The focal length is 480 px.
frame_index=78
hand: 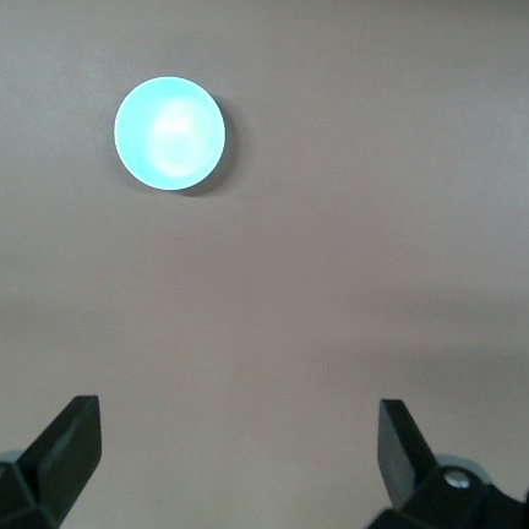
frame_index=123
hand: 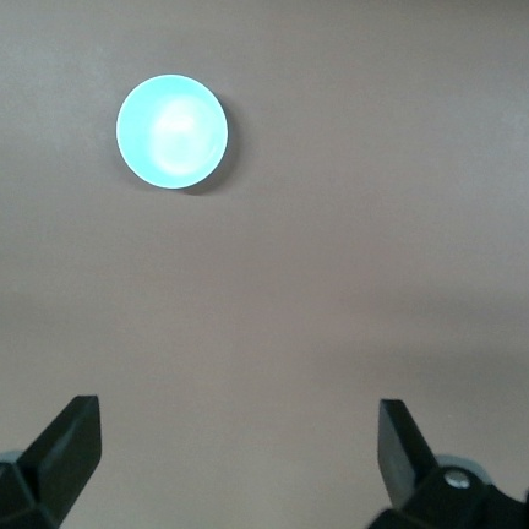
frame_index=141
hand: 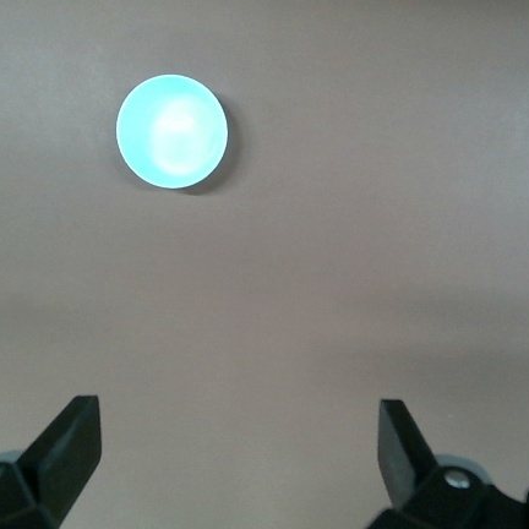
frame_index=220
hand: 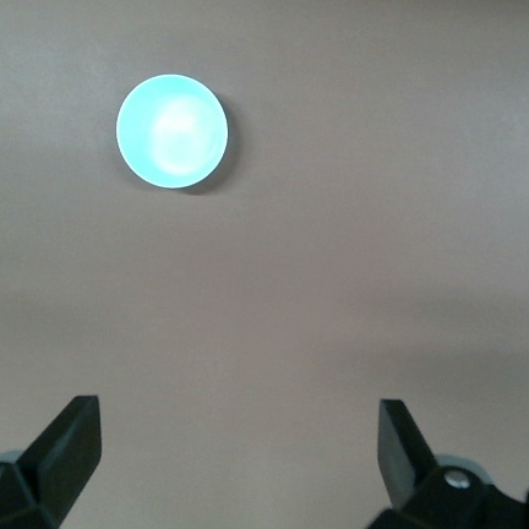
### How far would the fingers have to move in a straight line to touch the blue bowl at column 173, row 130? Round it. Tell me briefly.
approx 43 cm

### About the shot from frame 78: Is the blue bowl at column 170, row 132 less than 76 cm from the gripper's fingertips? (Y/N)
Y

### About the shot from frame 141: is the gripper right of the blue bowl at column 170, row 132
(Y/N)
Y

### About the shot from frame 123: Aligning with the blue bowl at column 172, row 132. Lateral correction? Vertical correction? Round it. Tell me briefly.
It needs 10 cm to the left and 13 cm up.

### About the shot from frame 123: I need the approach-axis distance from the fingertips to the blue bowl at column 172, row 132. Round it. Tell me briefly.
Looks like 40 cm.

